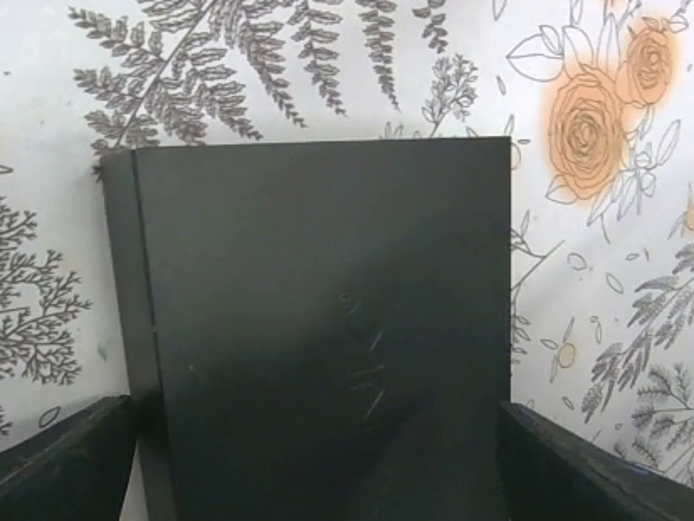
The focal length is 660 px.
| the floral cloth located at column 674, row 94 L/R of the fingertips | Right |
| the floral cloth forward offset from fingertips along the tool axis | 145 mm |
